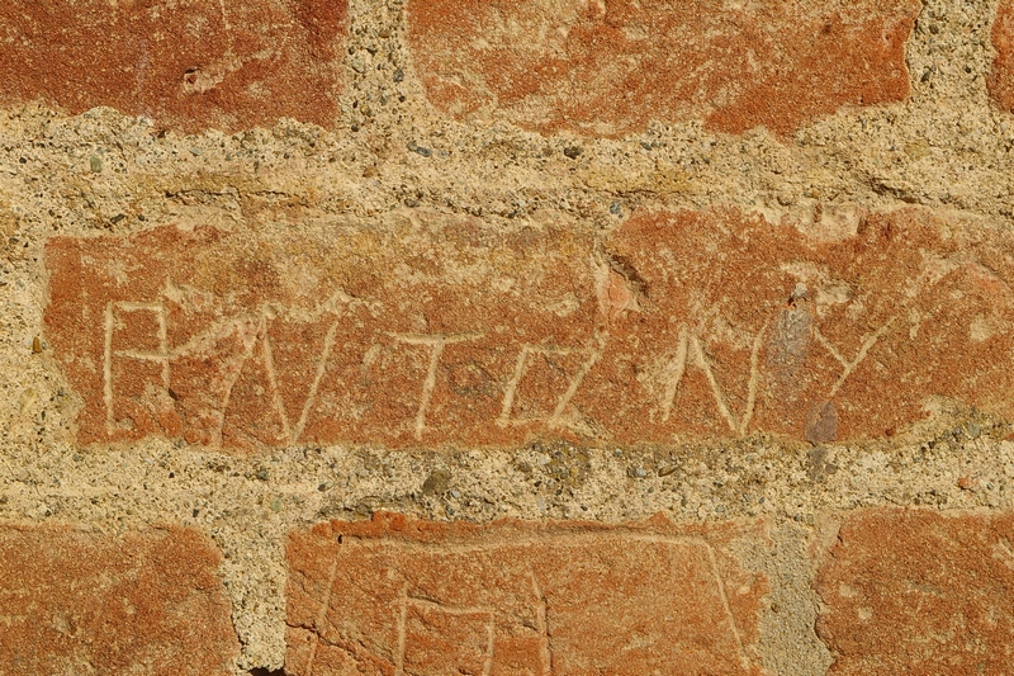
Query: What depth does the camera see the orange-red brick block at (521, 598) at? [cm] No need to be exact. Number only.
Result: 30
